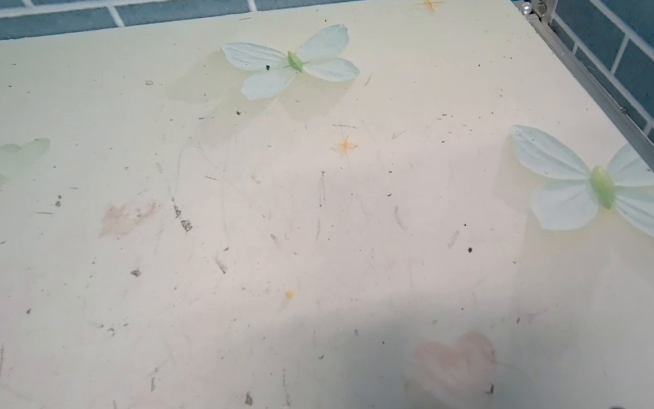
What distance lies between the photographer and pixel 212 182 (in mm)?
256

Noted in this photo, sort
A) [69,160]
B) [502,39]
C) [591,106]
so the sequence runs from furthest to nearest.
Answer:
[502,39] > [69,160] > [591,106]

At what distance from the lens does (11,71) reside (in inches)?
14.87

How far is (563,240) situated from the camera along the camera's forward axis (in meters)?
0.19

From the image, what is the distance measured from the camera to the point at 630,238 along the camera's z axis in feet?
0.61

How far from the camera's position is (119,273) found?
223 millimetres

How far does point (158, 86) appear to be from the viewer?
1.095 feet

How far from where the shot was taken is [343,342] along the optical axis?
0.18m

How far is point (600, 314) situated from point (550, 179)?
0.08 metres

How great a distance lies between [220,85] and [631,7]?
0.34 m

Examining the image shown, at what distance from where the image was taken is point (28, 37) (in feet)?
1.37

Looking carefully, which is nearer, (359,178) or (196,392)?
(196,392)

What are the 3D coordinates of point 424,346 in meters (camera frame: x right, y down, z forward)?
(0.045, 0.060, 0.170)

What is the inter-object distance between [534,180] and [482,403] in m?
0.13

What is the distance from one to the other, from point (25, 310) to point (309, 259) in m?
0.14

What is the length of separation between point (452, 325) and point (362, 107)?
16.5 centimetres

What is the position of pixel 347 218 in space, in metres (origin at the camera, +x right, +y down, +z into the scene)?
(0.013, 0.008, 0.222)

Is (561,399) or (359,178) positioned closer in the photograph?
(561,399)

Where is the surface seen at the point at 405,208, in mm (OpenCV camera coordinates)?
(46, 3, 220)

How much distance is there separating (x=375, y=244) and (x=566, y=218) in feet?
0.36

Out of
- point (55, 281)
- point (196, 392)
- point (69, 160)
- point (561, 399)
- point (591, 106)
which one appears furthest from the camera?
point (69, 160)

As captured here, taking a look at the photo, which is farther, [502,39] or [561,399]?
[502,39]

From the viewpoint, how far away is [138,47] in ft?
1.25
